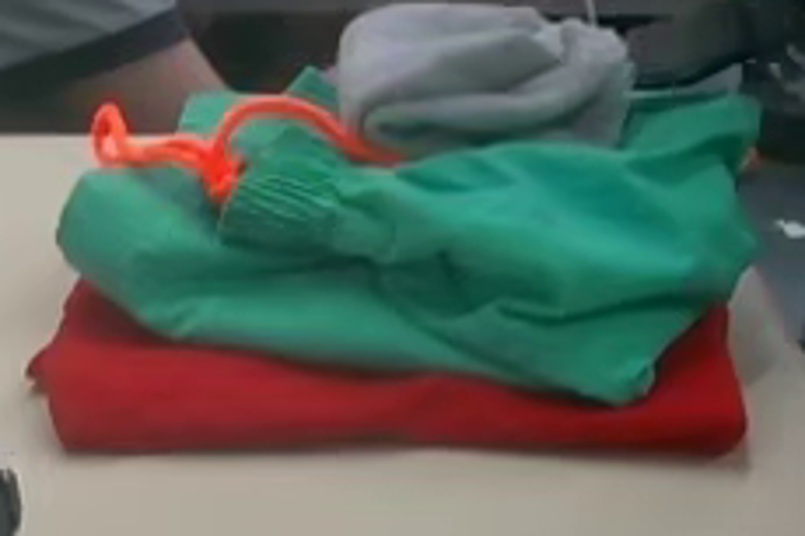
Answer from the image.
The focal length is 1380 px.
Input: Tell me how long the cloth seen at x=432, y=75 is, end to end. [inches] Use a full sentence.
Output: The overall length of the cloth seen at x=432, y=75 works out to 4.1 inches.
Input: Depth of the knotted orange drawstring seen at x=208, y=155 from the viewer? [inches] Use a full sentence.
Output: From the viewpoint of this photo, the knotted orange drawstring seen at x=208, y=155 is 17.9 inches away.
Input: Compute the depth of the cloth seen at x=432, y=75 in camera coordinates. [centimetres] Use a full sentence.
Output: The camera is separated from the cloth seen at x=432, y=75 by 46.7 centimetres.
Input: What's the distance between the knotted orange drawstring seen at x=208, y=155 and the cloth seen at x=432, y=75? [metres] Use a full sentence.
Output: The direct distance between the knotted orange drawstring seen at x=208, y=155 and the cloth seen at x=432, y=75 works out to 0.082 metres.
